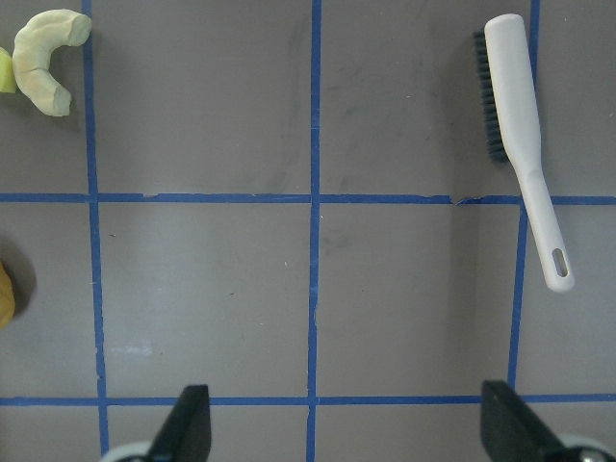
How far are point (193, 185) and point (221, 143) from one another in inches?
2.15

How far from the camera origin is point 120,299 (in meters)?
0.51

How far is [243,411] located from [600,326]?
431 millimetres

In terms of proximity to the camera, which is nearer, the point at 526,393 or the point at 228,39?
the point at 228,39

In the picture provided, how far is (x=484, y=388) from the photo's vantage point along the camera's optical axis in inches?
5.69

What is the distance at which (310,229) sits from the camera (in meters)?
0.50

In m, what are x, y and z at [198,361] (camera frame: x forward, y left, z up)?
(0.517, 0.128, -0.149)

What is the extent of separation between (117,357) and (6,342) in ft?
0.42

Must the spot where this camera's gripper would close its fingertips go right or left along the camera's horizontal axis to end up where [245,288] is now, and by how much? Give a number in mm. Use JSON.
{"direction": "left", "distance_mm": 84}

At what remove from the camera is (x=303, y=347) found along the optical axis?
1.699 ft

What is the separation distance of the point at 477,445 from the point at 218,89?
1.685 ft

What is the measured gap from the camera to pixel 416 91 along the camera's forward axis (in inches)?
18.97

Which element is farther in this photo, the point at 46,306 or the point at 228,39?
the point at 46,306

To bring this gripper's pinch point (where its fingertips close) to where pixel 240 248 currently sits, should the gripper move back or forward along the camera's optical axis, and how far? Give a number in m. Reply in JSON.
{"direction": "forward", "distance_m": 0.340}

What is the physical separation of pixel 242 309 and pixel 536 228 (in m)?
0.33

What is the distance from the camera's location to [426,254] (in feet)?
1.66

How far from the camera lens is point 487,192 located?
499 mm

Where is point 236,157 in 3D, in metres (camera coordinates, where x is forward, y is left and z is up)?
(0.487, 0.079, 0.082)

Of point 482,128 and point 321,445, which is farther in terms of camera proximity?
point 321,445

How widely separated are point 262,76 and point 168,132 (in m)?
0.12

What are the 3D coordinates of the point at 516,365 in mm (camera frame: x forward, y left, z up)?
(527, -245, -157)

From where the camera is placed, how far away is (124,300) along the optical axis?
505 millimetres

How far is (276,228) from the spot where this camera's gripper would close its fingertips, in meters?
0.35

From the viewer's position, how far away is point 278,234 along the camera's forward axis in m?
0.50

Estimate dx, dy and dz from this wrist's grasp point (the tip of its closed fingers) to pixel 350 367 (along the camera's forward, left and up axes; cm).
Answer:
(36.2, -3.6, -10.0)
